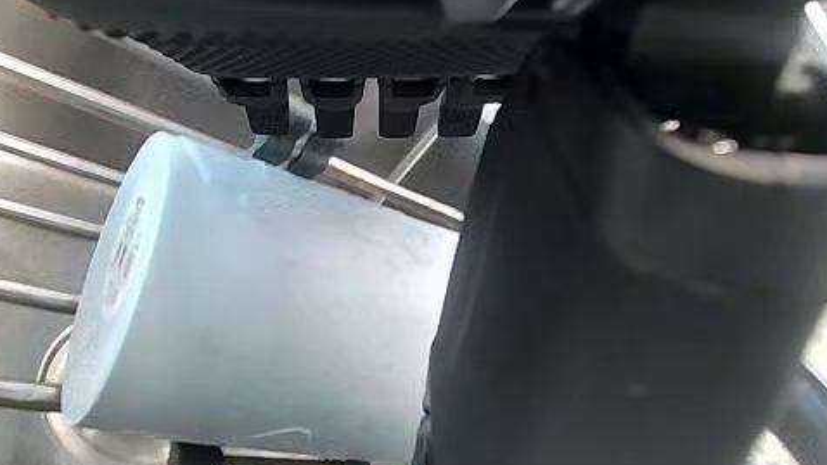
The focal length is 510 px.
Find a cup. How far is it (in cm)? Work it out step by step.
Pixel: (267, 315)
Edges: (231, 443), (287, 176)
Span in pixels = sqrt((287 - 231)**2 + (443 - 176)**2) = 273 px
Actual span ~ 6.2 cm
Depth = focal length * actual span / span in pixels = 510 * 6.2 / 273 = 11.6 cm
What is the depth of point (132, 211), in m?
0.115
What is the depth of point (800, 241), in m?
0.042
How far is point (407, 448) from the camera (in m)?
0.126
